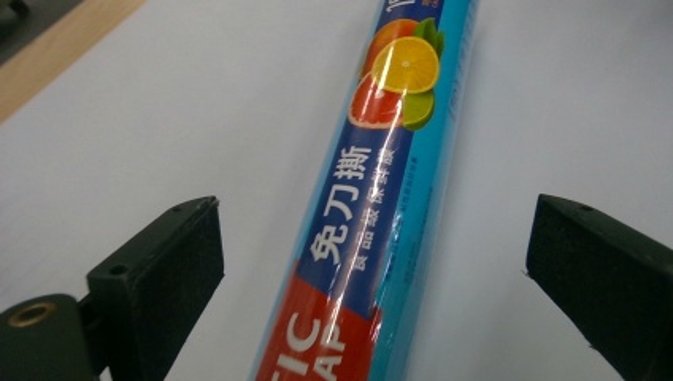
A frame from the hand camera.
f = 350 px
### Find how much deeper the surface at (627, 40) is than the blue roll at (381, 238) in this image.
About 8.4 cm.

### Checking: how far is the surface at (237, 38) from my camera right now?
About 25.6 cm.

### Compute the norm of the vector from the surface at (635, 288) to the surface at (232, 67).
About 24.8 cm.

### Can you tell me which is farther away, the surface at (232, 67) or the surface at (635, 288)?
The surface at (232, 67).

